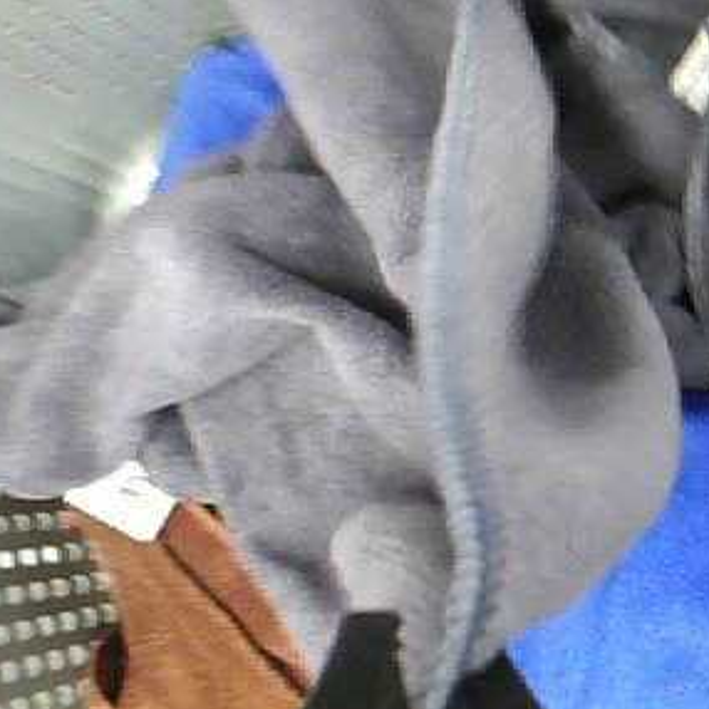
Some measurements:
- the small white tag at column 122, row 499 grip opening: 0.9 in.
